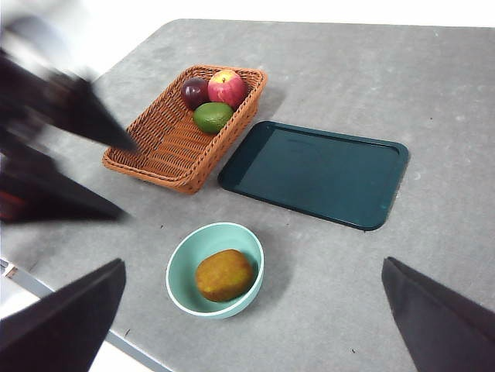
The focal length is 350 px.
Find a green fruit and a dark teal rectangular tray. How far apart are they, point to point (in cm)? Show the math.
Green fruit: pixel (213, 116), depth ≈ 60.0 cm
Dark teal rectangular tray: pixel (313, 173), depth ≈ 53.8 cm
Offset across the image ≈ 19.1 cm
Depth offset = 60.0 − 53.8 = 6.2 cm
Straight-line distance = √(offset across the image² + depth offset²) = √(19.1² + 6.2²) = 20.1 cm
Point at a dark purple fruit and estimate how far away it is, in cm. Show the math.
Position in the image: (194, 92)
Opposite edges: (183, 98), (207, 86)
Span in pixels = √((207 − 183)² + (98 − 86)²) = 27 px
Actual span ≈ 5.0 cm
Distance from the camera = focal length × actual span / span in pixels = 350 × 5.0 / 27 = 64.8 cm
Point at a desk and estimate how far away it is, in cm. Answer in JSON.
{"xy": [433, 93], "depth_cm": 59.5}
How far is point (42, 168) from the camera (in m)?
0.21
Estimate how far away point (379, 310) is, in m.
0.39
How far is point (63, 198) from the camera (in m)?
0.21
